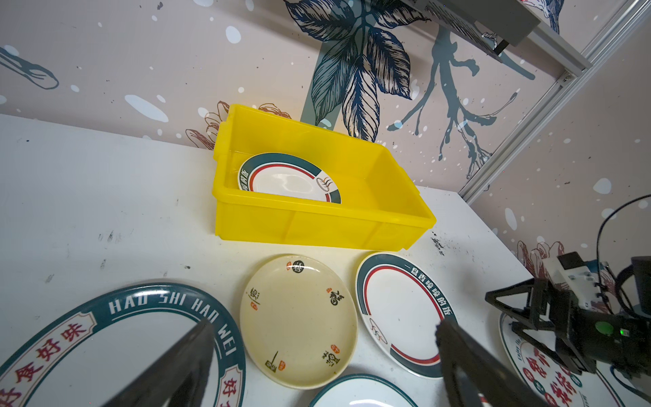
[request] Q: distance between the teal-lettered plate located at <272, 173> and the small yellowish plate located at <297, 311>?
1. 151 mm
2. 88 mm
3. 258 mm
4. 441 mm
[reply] 3. 258 mm
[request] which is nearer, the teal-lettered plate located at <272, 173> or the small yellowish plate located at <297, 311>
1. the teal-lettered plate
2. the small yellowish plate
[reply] 2. the small yellowish plate
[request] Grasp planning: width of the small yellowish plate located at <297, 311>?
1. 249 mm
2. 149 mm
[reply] 2. 149 mm
